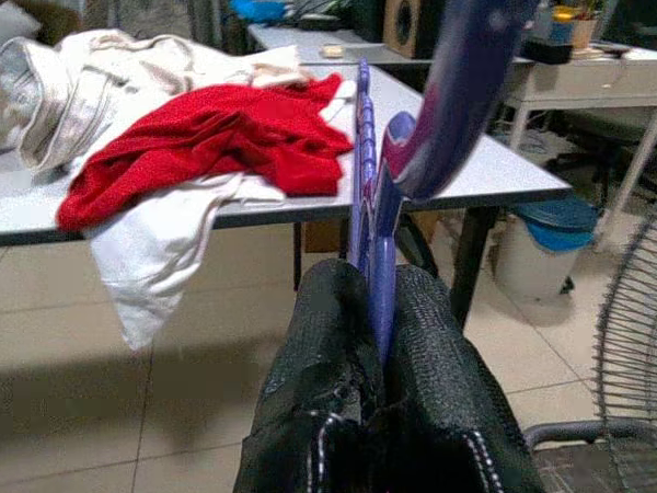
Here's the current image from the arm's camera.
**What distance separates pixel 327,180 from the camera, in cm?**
~44cm

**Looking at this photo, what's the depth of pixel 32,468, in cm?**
~94cm

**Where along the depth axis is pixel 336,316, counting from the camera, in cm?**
~7cm

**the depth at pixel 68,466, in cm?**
~95cm

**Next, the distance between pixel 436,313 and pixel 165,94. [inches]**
~21in

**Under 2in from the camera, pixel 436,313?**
No

